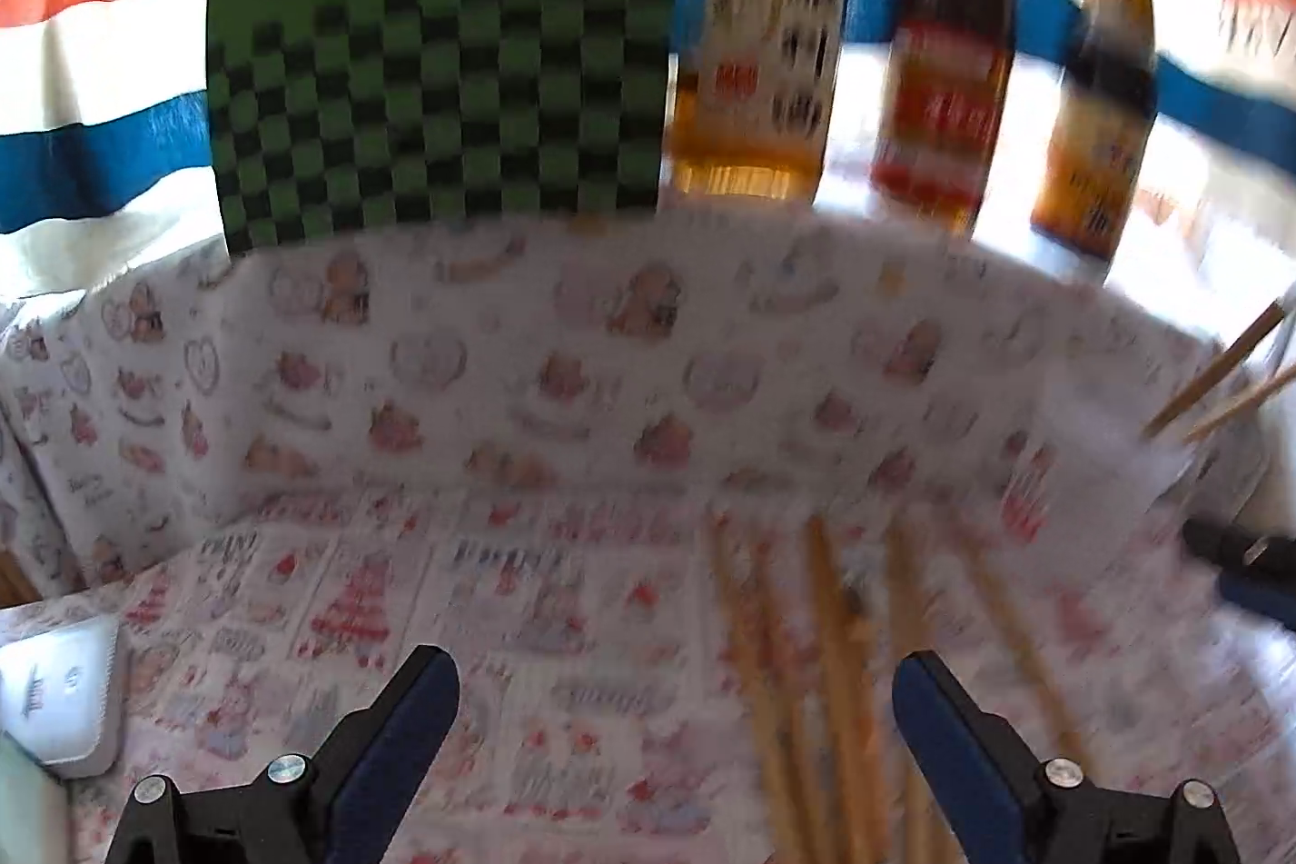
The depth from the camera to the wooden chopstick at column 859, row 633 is 22.3 centimeters.
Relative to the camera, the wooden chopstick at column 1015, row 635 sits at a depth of 22.5 centimeters.
